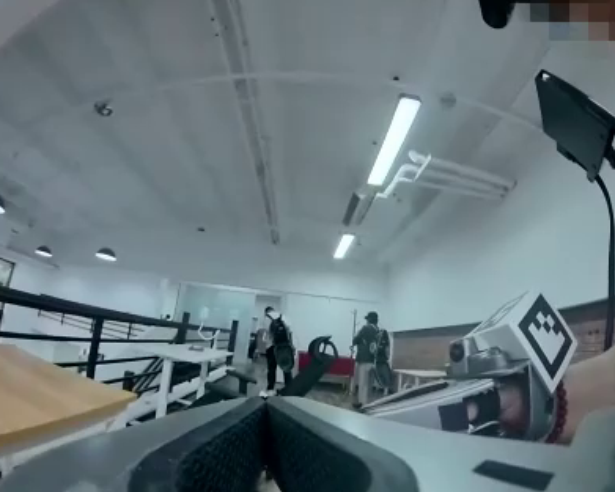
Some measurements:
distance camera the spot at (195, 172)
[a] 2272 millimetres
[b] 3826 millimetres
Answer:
[b] 3826 millimetres
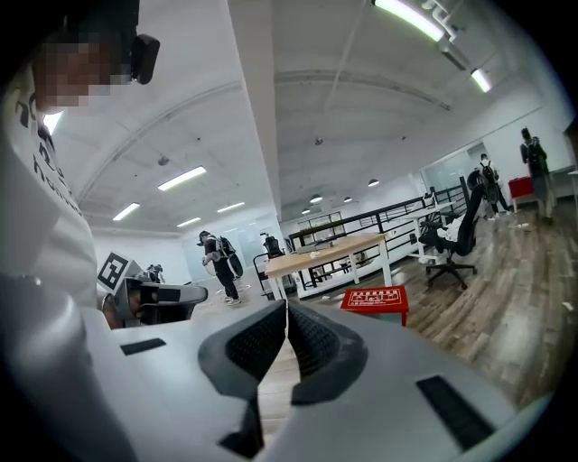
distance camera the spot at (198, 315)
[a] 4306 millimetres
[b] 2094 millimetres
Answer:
[b] 2094 millimetres
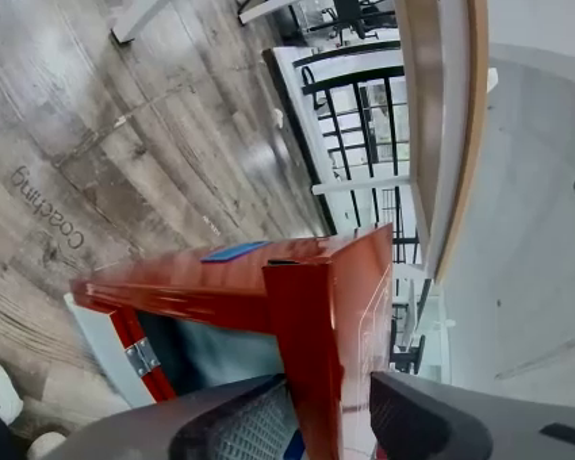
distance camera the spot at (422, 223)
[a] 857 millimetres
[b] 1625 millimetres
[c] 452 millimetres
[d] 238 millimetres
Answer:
[a] 857 millimetres
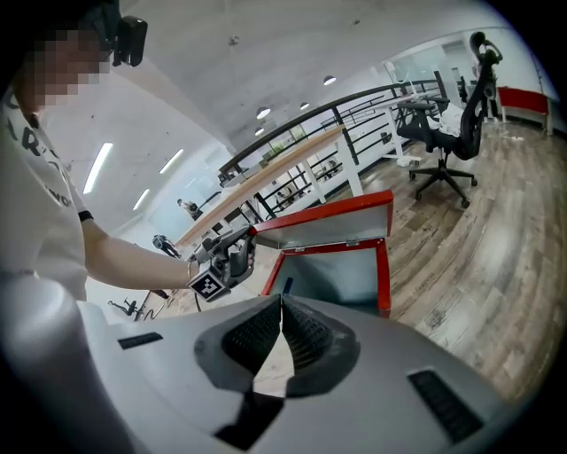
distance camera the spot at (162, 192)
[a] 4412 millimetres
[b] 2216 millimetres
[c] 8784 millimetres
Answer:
[a] 4412 millimetres
